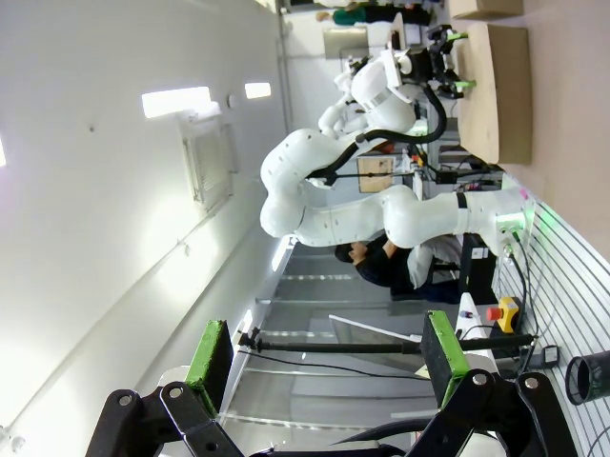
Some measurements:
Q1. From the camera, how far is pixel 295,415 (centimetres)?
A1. 333.3 centimetres

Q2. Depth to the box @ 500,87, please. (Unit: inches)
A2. 18.3 inches

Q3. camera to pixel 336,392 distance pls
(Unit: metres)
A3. 3.597 metres

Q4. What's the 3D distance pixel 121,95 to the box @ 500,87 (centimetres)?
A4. 221.5 centimetres

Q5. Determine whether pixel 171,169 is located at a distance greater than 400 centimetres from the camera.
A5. No

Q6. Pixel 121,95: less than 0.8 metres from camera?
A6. No

